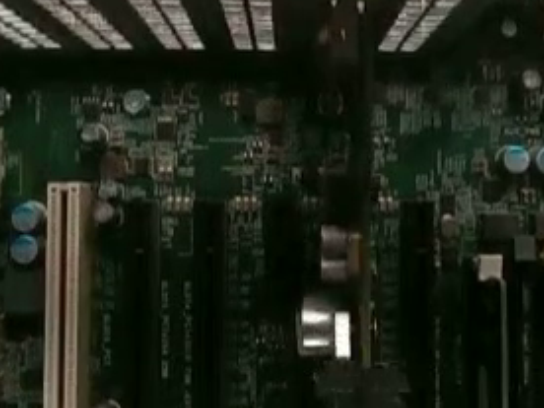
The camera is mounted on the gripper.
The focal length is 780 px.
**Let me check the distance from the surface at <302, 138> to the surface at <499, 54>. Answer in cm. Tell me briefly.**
~6.6 centimetres

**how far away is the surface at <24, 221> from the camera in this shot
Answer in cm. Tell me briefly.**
It's roughly 22.8 centimetres from the lens.

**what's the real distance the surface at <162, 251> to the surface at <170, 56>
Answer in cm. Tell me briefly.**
It's about 5.9 centimetres.

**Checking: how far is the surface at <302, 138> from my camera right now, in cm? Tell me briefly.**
I'd say 23.5 centimetres.

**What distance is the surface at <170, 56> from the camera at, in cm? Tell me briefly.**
The depth is 23.5 centimetres.

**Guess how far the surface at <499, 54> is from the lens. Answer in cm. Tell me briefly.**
It's roughly 23.3 centimetres from the lens.

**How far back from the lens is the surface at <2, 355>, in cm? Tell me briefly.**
23.5 centimetres.

